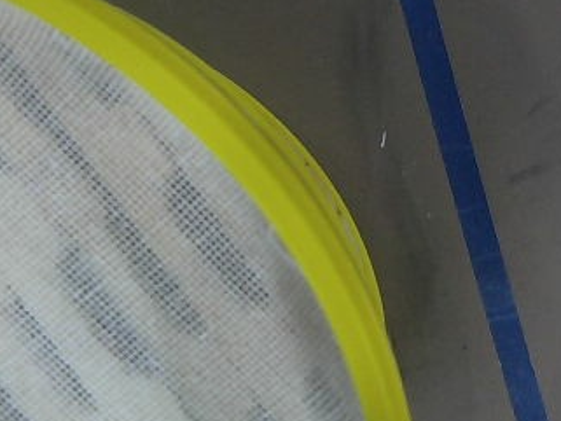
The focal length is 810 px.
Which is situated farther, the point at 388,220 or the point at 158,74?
the point at 388,220

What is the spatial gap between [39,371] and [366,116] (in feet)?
0.40

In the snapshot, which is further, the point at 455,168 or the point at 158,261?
the point at 455,168

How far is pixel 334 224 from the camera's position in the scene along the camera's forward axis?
15.6 cm

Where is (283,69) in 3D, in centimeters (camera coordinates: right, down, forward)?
(0.1, -4.4, 25.2)

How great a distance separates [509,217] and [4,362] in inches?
6.01

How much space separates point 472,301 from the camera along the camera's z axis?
0.26m

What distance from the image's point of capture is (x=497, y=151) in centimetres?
25.1

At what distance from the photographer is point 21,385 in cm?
19.4

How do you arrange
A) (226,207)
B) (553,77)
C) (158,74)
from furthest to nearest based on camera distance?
(553,77)
(226,207)
(158,74)

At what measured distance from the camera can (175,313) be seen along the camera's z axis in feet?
0.62

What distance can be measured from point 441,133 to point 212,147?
0.13 meters

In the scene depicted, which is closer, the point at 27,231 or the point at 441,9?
the point at 27,231

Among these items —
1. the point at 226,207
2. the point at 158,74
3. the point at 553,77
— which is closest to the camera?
the point at 158,74

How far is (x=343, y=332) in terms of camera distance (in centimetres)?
14.2

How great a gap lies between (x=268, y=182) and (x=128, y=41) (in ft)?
0.11

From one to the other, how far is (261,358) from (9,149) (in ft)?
0.25

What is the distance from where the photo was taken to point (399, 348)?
25.9 cm

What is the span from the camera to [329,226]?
5.69 inches

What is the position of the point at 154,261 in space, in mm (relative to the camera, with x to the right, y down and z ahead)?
(-29, 12, 188)

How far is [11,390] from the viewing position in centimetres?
19.4

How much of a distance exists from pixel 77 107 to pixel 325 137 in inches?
3.50

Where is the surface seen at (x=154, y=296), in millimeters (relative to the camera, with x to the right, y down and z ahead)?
(-29, 20, 189)
